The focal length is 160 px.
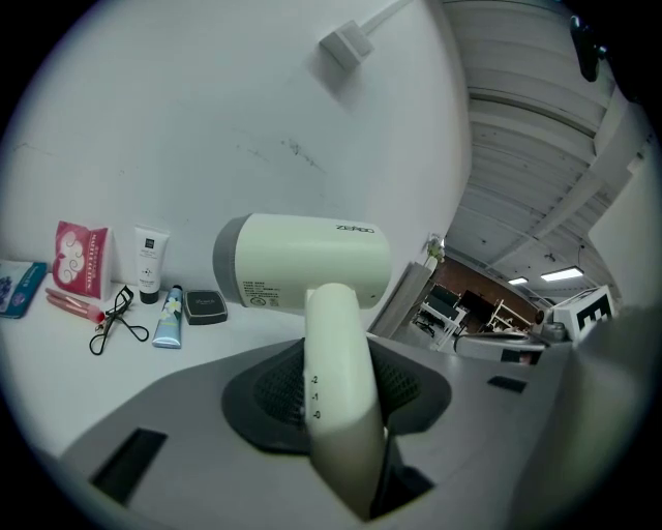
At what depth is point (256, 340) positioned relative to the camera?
227 millimetres

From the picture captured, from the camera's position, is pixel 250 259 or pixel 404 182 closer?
pixel 250 259

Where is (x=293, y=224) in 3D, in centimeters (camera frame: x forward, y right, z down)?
(10.3, -2.6, -2.7)

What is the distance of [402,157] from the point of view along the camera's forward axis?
1.460 feet

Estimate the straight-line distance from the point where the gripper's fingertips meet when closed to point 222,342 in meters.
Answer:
0.20

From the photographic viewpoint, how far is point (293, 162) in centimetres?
25.0

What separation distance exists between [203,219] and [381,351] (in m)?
0.28

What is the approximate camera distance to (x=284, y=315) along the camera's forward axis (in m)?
0.33

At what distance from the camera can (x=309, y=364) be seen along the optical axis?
0.230 ft

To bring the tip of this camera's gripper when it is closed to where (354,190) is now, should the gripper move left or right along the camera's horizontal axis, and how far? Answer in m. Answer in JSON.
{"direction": "right", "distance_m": 0.050}

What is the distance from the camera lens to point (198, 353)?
150mm

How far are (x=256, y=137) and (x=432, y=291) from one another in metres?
3.78

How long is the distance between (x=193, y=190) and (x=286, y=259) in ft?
0.71

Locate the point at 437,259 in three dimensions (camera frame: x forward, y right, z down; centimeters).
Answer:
(125.7, 94.8, -4.1)

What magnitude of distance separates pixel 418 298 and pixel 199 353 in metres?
1.38

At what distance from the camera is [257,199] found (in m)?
0.24

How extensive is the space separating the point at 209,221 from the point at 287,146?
0.18 m

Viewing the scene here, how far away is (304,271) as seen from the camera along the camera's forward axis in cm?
9.6

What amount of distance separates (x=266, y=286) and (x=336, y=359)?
0.198ft

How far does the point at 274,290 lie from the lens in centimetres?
9.6

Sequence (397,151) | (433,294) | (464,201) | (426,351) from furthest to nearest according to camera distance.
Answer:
(433,294)
(464,201)
(397,151)
(426,351)

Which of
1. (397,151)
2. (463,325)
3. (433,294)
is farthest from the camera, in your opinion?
(463,325)

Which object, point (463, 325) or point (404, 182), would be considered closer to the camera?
point (404, 182)

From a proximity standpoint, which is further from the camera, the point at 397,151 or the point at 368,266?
the point at 397,151

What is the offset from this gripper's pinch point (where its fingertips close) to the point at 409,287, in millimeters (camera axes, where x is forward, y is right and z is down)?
(852, 499, 101)

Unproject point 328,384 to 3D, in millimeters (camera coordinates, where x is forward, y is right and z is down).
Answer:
(63, -2, 57)

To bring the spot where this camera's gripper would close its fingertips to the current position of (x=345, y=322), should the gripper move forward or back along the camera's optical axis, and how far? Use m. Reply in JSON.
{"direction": "back", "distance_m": 0.027}
